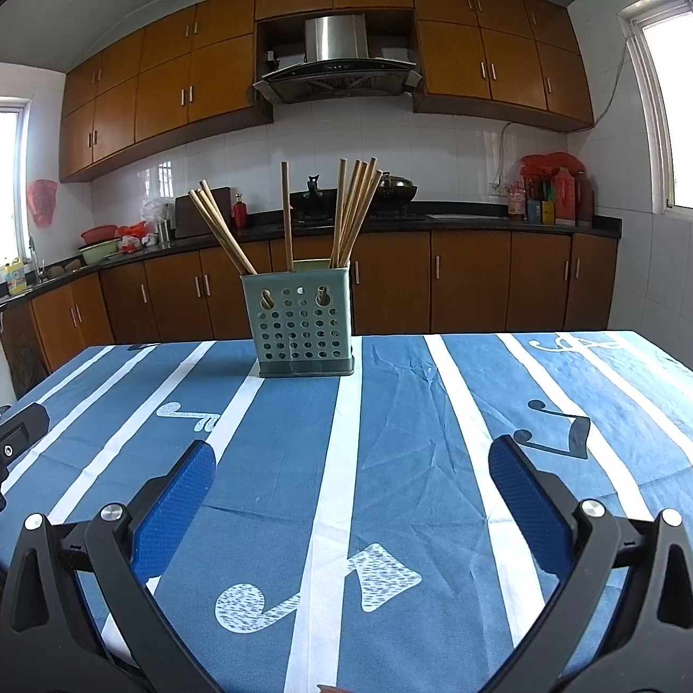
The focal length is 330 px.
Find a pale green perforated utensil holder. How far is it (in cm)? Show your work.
Location: (298, 311)
Edges: (249, 321), (350, 316)
Size in the image = √((350 − 249)² + (321 − 316)²) = 101 px
Physical size ≈ 12.8 cm
Distance from the camera = focal length × physical size ÷ size in the image = 330 × 12.8 ÷ 101 = 41.8 cm
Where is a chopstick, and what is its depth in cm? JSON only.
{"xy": [333, 258], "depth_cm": 36.9}
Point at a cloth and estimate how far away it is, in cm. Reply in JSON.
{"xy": [352, 549], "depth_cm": 19.8}
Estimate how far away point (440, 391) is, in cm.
38.0
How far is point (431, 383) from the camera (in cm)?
39.8
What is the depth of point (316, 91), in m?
1.486
